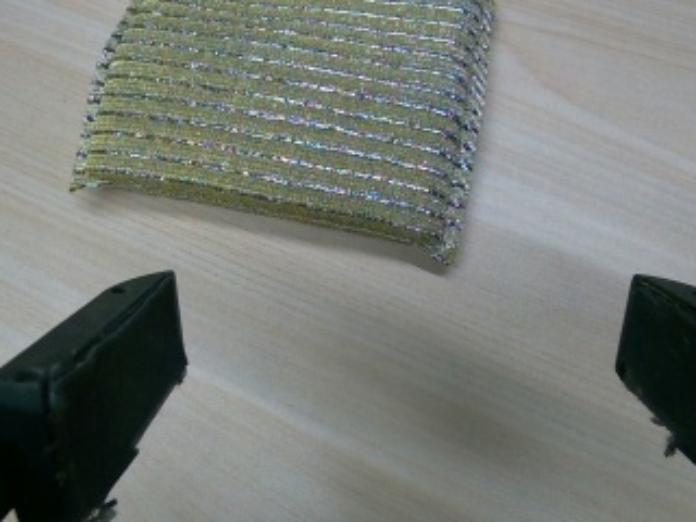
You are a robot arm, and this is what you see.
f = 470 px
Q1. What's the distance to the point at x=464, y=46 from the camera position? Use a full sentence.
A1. From where the picture was taken, the point at x=464, y=46 is about 158 mm away.

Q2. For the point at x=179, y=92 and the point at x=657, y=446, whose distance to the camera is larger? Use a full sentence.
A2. In this photo, of the point at x=179, y=92 and the point at x=657, y=446, the more distant one is the point at x=179, y=92.

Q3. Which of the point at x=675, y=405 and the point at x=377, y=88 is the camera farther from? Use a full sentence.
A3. Of the point at x=675, y=405 and the point at x=377, y=88, the one with the larger depth is the point at x=377, y=88.

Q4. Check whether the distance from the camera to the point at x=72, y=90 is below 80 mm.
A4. nope

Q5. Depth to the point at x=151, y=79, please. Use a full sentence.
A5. Seen from the camera, the point at x=151, y=79 lies at a depth of 160 mm.

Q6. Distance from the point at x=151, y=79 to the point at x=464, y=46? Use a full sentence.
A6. The distance separating the point at x=464, y=46 and the point at x=151, y=79 is roughly 106 mm.

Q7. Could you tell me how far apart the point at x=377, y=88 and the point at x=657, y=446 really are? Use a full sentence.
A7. Measured in 3D, the distance from the point at x=377, y=88 to the point at x=657, y=446 is 135 mm.

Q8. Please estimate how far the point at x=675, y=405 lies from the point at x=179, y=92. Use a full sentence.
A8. From the point at x=675, y=405 to the point at x=179, y=92 it is 158 mm.

